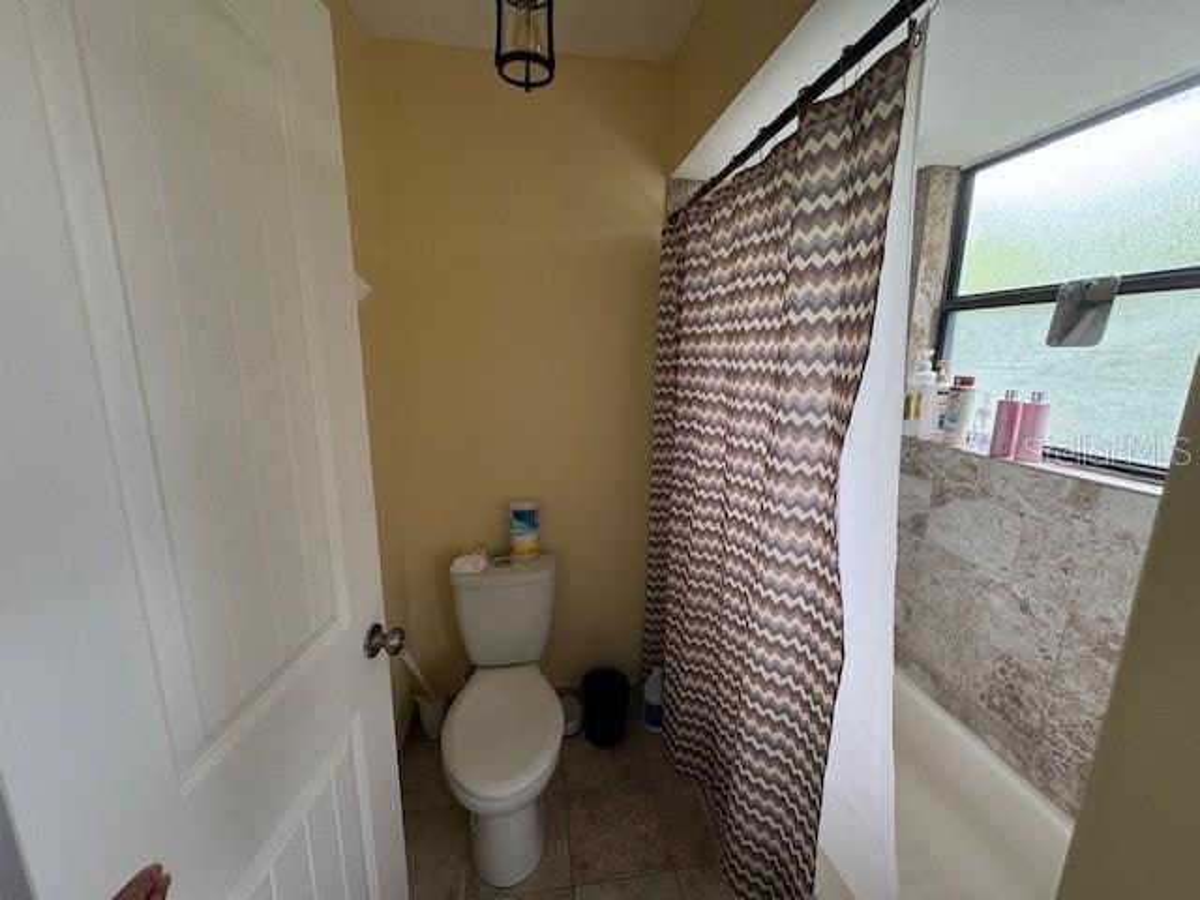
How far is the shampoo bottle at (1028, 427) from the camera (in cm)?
120.1
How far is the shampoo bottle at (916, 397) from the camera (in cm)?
146.2
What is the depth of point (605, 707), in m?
1.851
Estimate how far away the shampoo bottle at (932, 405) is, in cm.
141.3
